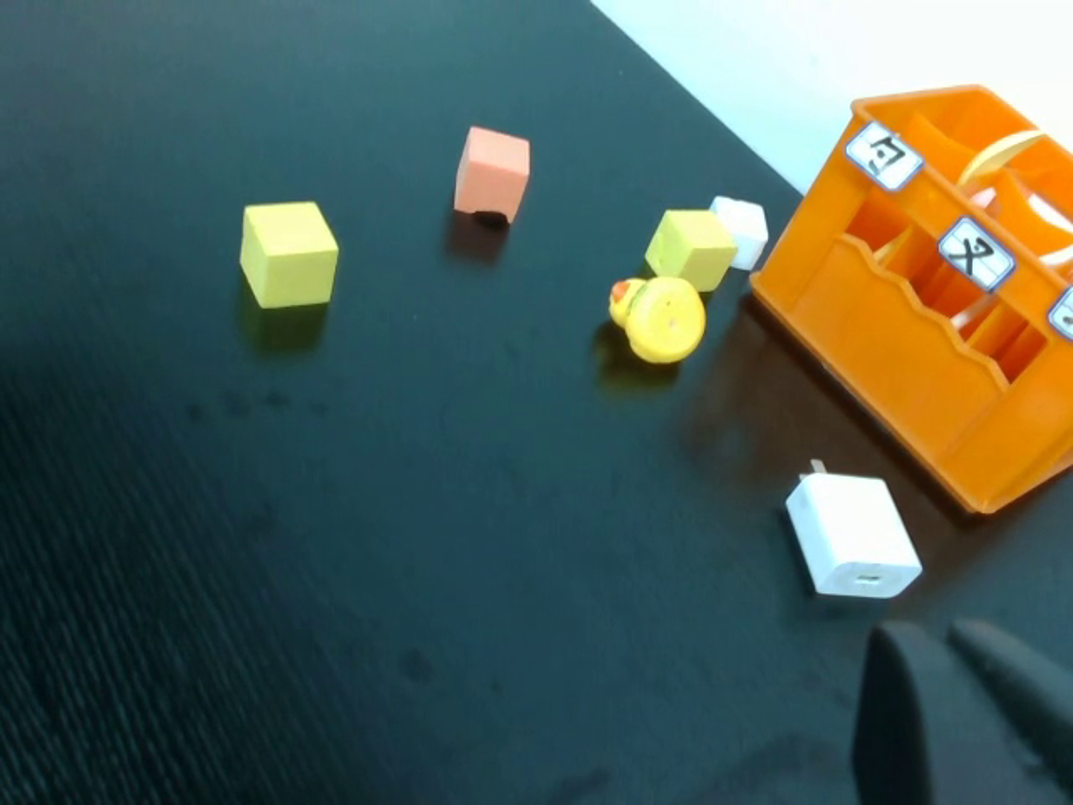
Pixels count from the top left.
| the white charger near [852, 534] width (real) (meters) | 0.05 |
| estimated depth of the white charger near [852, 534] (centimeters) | 49 |
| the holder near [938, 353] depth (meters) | 0.55 |
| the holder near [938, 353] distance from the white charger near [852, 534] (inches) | 5 |
